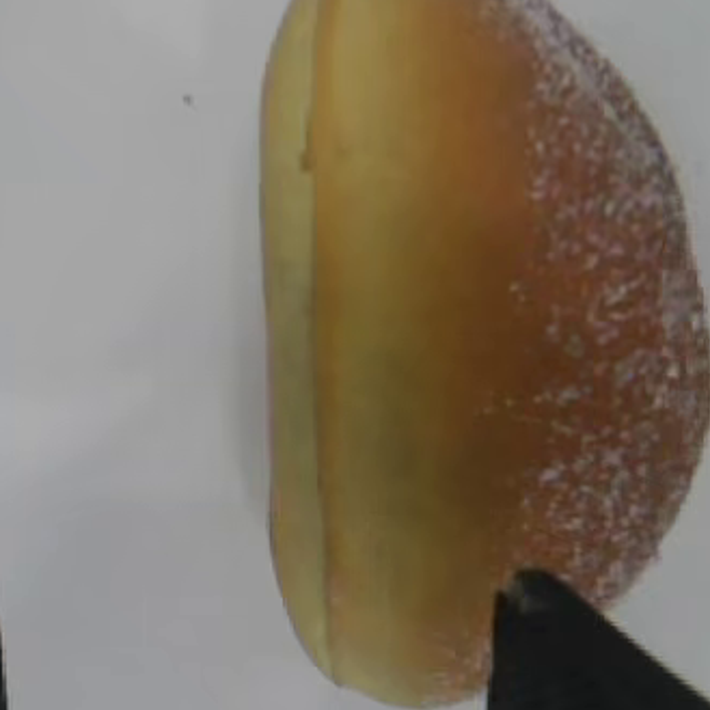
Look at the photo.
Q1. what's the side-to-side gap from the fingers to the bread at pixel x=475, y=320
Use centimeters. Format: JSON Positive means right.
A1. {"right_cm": 2.9}

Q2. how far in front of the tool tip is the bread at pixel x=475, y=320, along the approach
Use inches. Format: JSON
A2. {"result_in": 0.8}

